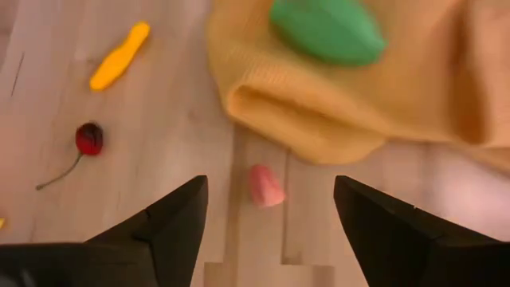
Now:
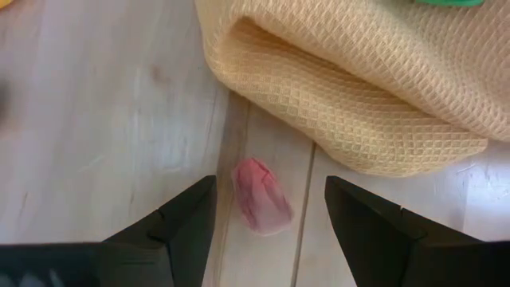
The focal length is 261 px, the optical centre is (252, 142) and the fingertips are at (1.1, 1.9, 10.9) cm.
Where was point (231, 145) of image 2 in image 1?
[240, 154]
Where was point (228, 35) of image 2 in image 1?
[235, 94]
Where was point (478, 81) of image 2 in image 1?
[372, 106]
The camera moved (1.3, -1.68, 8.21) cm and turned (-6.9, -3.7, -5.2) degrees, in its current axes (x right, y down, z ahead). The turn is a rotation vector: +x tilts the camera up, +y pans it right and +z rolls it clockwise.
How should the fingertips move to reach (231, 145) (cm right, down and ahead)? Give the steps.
Same point in image 1: (240, 154)
Lens distortion: small
Corrected for the turn = (240, 154) rotated by (6.9, 3.7, 5.2) degrees = (257, 122)
Parallax in x = 257 - 231 = 26 px
Pixels from centre = 257 - 252 = 5 px
Depth = (focal length · move right - pixels from centre · move ahead) / parallax = (261 · 1.3 - 5 · 8.21) / 26 = (339.3 - 41.05) / 26 = 298.25 / 26 = 11.5 cm
Right of the camera = (x - centre x) · depth / focal length = (231 - 252) · 11.5 / 261 = -0.9 cm
Down from the camera = (y - centre y) · depth / focal length = (145 - 142) · 11.5 / 261 = 0.1 cm
Offset = (right, down, depth) - fingertips = (-0.9, 0.1, 11.5) - (1.1, 1.9, 10.9) = (-2.0, -1.8, 0.6) cm
If I closed now, would that point be between the fingertips? maybe
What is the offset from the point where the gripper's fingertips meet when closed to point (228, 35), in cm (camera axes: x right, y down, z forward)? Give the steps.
Same point in image 1: (235, 94)
Lens distortion: small
Corrected for the turn = (235, 94) rotated by (6.9, 3.7, 5.2) degrees = (258, 60)
Parallax in x = 258 - 228 = 30 px
Pixels from centre = 258 - 252 = 6 px
Depth = (focal length · move right - pixels from centre · move ahead) / parallax = (261 · 1.3 - 6 · 8.21) / 30 = (339.3 - 49.26) / 30 = 290.04 / 30 = 9.7 cm
Right of the camera = (x - centre x) · depth / focal length = (228 - 252) · 9.7 / 261 = -0.9 cm
Down from the camera = (y - centre y) · depth / focal length = (35 - 142) · 9.7 / 261 = -4.0 cm
Offset = (right, down, depth) - fingertips = (-0.9, -4.0, 9.7) - (1.1, 1.9, 10.9) = (-2.0, -5.9, -1.2) cm
If I closed now, would that point be between the fingertips? no
